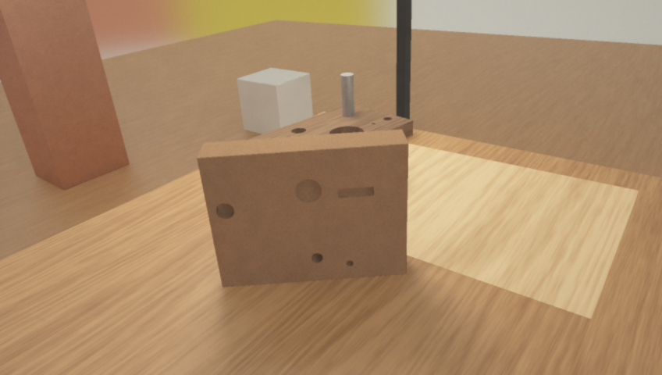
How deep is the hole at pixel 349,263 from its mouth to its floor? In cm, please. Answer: 0.5
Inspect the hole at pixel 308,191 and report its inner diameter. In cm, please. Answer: 2.3
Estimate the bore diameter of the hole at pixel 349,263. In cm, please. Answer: 0.7
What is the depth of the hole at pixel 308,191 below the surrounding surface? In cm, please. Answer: 0.4
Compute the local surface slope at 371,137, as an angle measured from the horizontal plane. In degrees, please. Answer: 0
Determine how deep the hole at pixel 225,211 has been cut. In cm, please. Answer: 0.9
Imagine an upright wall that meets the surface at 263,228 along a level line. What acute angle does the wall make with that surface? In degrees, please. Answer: 0
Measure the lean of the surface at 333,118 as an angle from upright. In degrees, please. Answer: 90
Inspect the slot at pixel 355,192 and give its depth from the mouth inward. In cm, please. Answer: 0.4
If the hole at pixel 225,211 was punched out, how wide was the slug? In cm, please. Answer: 1.6
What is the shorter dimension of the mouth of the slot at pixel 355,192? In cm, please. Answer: 0.9
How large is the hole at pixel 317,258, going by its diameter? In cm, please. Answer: 1.1
